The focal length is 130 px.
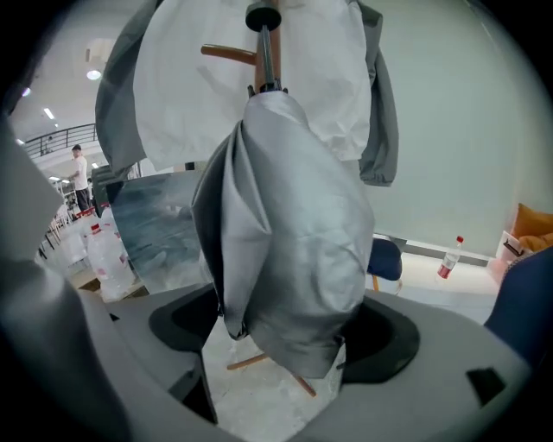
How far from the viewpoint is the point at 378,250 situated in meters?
0.489

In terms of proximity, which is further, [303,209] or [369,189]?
[369,189]

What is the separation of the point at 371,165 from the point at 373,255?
408 millimetres

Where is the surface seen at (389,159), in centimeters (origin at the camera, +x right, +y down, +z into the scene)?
(22.8, -12.9, 20.3)

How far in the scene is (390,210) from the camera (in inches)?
19.51

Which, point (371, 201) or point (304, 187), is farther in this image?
point (371, 201)

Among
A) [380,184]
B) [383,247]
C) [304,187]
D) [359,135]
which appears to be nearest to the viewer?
[304,187]

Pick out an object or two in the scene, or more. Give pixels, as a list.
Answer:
- folded grey fabric umbrella (294,242)

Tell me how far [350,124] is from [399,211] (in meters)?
0.558

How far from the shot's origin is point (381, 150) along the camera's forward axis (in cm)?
21.3

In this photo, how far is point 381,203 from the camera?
0.502 metres

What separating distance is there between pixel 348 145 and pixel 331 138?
0.115ft

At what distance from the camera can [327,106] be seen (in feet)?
0.526

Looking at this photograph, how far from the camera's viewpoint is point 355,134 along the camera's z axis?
0.583 ft

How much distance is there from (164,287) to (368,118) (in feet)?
2.660

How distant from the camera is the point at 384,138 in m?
0.199

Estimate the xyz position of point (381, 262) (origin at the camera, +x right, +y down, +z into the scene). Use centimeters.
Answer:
(43.9, 16.6, 45.4)

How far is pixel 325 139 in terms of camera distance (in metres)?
0.184
